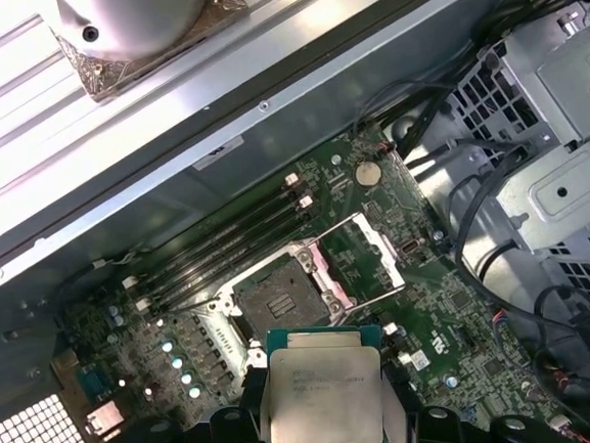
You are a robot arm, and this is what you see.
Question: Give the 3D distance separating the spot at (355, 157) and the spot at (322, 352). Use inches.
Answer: 8

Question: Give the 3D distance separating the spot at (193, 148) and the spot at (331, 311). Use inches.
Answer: 7

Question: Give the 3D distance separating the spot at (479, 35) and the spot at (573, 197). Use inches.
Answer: 5

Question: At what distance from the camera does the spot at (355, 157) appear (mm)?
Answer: 328

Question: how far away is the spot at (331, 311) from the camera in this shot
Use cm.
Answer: 31

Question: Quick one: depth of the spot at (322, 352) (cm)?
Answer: 15

